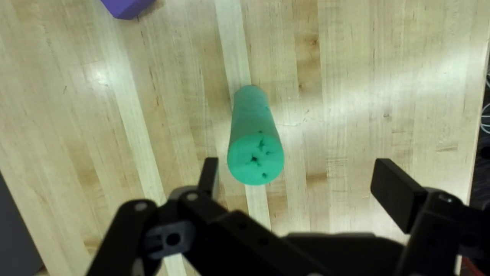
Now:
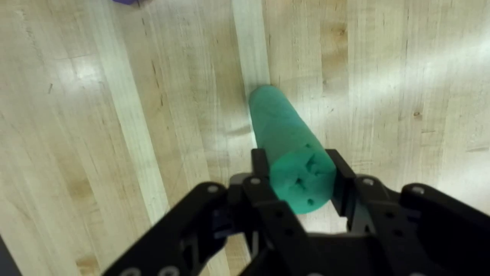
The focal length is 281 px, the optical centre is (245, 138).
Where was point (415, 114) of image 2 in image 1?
[385, 115]
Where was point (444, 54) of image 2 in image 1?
[409, 61]
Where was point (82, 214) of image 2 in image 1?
[90, 199]
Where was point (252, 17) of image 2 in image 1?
[234, 29]
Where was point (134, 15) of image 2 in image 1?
[134, 28]
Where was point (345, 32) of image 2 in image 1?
[317, 42]
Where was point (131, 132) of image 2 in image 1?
[132, 127]
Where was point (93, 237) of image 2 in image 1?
[99, 220]
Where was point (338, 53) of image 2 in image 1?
[312, 61]
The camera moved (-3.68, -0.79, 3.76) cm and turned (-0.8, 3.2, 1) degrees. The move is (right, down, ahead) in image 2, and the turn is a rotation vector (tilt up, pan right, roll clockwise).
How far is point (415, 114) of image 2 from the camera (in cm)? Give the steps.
Same point in image 1: (385, 115)
Lens distortion: small
Without the rotation = (385, 115) rotated by (0.8, -3.2, -1) degrees = (366, 109)
Disparity in x = 366 - 415 = -49 px
Pixels from centre = 366 - 245 = 121 px
Depth = (focal length * move right - pixels from centre * move ahead) / disparity = (281 * (-3.68) - 121 * 3.76) / (-49) = (-1034.08 - 454.96) / (-49) = -1489.04 / (-49) = 30.4 cm
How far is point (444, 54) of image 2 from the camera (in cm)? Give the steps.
Same point in image 1: (409, 61)
Lens distortion: small
Without the rotation = (409, 61) rotated by (0.8, -3.2, -1) degrees = (388, 57)
Disparity in x = 388 - 444 = -56 px
Pixels from centre = 388 - 245 = 143 px
Depth = (focal length * move right - pixels from centre * move ahead) / disparity = (281 * (-3.68) - 143 * 3.76) / (-56) = (-1034.08 - 537.68) / (-56) = -1571.76 / (-56) = 28.1 cm
